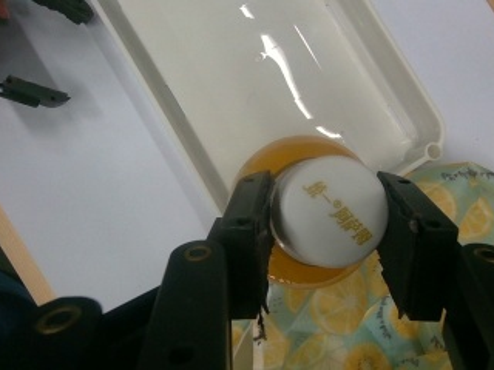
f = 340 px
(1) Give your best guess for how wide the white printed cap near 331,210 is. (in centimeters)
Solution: 3.2 centimeters
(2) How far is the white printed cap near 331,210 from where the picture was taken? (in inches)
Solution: 3.6 inches
